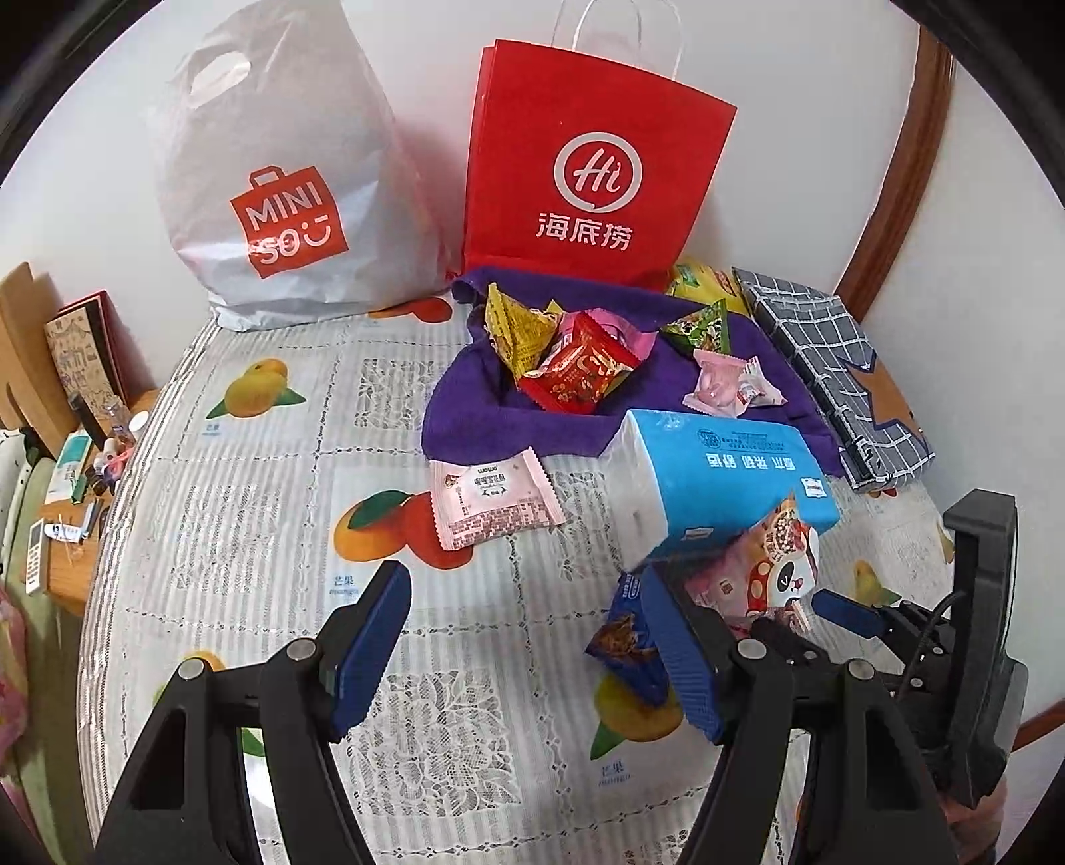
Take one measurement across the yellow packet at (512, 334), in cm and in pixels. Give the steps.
Real span ≈ 4.5 cm
Edges: (485, 321), (543, 351)
Apparent span = √((543 - 485)² + (351 - 321)²) = 65 px
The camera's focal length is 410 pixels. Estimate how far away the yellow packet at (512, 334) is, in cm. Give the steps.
Depth = focal length · real span / apparent span = 410 · 4.5 / 65 = 28.4 cm
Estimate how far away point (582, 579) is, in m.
0.230
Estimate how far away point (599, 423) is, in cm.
26.1
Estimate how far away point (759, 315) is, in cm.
43.3
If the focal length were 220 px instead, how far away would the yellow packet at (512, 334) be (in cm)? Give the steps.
Depth = focal length · real span / apparent span = 220 · 4.5 / 65 = 15.2 cm
